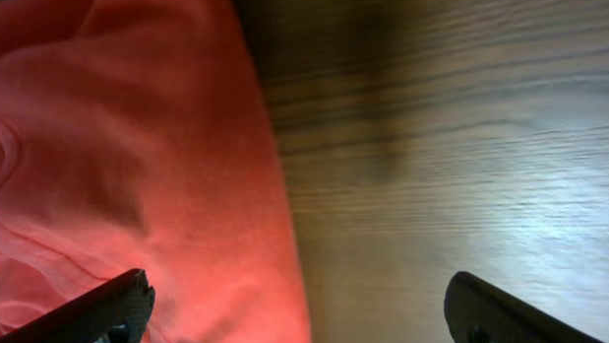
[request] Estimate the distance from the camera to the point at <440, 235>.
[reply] approx. 12.9 cm
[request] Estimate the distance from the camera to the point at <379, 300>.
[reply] approx. 15.4 cm
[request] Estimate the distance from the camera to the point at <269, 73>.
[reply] approx. 11.4 cm
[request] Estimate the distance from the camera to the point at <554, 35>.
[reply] approx. 9.0 cm
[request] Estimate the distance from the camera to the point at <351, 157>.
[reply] approx. 12.2 cm
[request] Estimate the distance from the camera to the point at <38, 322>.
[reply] approx. 6.0 cm
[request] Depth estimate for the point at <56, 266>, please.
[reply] approx. 18.3 cm
